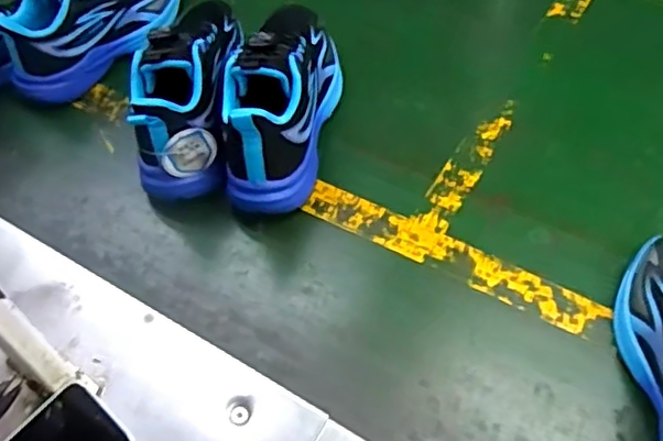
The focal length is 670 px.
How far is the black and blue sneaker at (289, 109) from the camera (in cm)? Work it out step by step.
Edges: (282, 7), (282, 215)
Real size across the view: about 19.4 cm
Size in pixels = 215 - 7 = 208 px
Depth = focal length * real size / size in pixels = 670 * 19.4 / 208 = 62.5 cm
